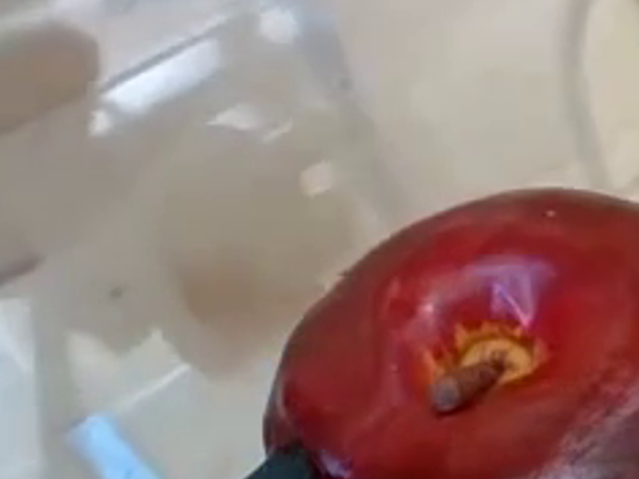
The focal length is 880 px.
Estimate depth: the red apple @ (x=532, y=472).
8.4 cm
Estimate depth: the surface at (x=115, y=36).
21.3 cm
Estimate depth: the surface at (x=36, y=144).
21.2 cm
